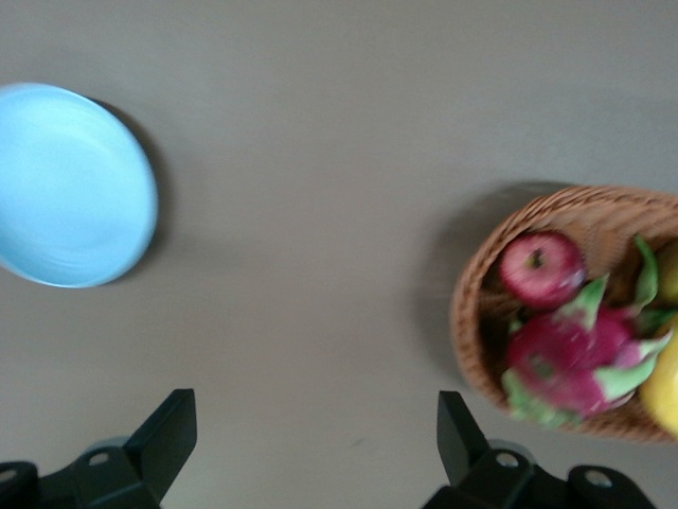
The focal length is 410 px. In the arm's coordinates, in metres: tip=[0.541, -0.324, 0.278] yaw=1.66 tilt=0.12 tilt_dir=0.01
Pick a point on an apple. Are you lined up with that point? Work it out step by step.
Apple: pixel (542, 267)
Spot straight below the gripper: (334, 261)
Error right in the picture ≈ 0.184 m
Error up in the picture ≈ 0.009 m
Picture right, in the arm's axes = (cos(yaw), sin(yaw)) = (cos(1.66), sin(1.66)) = (-0.089, 0.996)
Picture up, in the arm's axes = (-sin(yaw), cos(yaw)) = (-0.996, -0.089)
Move = error right × picture right + error up × picture up = 0.184 × (-0.089, 0.996) + 0.009 × (-0.996, -0.089) = (-0.025, 0.182) m
Goal = tip + move = (0.541, -0.324) + (-0.025, 0.182) = (0.516, -0.142) m
Length of the move = √((-0.025)² + 0.182²) = 0.184 m
Lined up (within 0.02 m)? 0.184 ≥ 0.02, so no
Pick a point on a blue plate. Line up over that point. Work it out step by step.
Blue plate: pixel (69, 186)
Spot straight below the gripper: (334, 261)
Error right in the picture ≈ -0.270 m
Error up in the picture ≈ 0.087 m
Picture right, in the arm's axes = (cos(yaw), sin(yaw)) = (cos(1.66), sin(1.66)) = (-0.089, 0.996)
Picture up, in the arm's axes = (-sin(yaw), cos(yaw)) = (-0.996, -0.089)
Move = error right × picture right + error up × picture up = -0.270 × (-0.089, 0.996) + 0.087 × (-0.996, -0.089) = (-0.063, -0.277) m
Goal = tip + move = (0.541, -0.324) + (-0.063, -0.277) = (0.478, -0.601) m
Length of the move = √((-0.063)² + (-0.277)²) = 0.284 m
Lined up before moving (within 0.02 m)? 0.284 ≥ 0.02, so no
